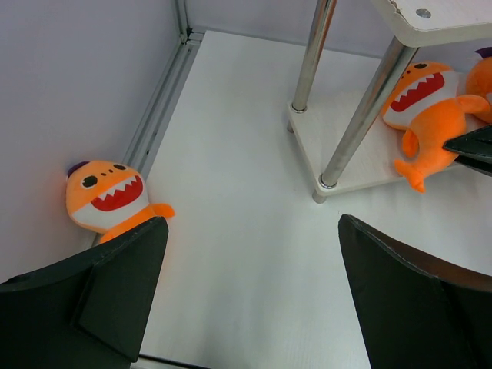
If the gripper must move toward the toy, should it shift right or left in the camera image? left
Should someone push the toy leftward, as the camera sees it, to bring it within the gripper's reach? no
